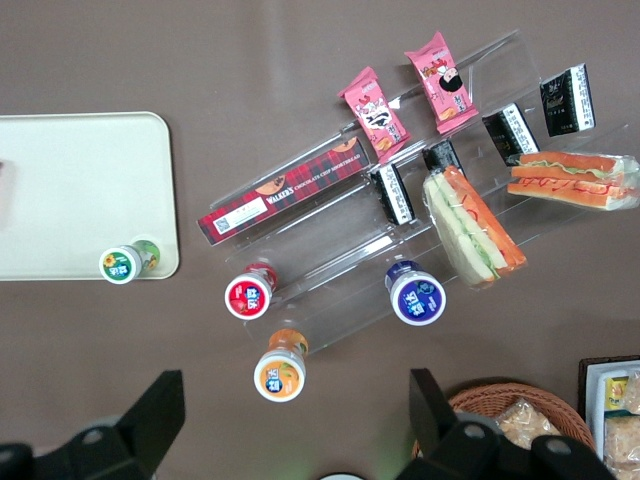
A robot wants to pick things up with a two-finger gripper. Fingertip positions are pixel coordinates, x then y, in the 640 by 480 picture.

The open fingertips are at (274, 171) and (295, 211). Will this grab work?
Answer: Yes

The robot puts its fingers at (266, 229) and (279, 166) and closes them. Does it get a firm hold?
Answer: Yes

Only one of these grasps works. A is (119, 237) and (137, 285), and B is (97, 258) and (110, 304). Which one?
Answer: A

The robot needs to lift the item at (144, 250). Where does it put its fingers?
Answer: [[118, 239], [139, 283]]

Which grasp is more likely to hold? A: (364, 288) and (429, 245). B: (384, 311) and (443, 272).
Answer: B

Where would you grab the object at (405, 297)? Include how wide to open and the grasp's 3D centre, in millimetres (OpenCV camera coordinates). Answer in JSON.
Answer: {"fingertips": [[385, 310], [441, 272]], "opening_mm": 75, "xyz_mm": [98, 57, 427]}

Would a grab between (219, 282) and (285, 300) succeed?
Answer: Yes

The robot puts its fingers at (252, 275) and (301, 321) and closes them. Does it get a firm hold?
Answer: No

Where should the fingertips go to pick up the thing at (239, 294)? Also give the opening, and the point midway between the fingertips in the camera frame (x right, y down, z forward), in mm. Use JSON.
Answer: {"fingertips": [[228, 274], [276, 307]], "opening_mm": 75, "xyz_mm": [-92, 65, 494]}

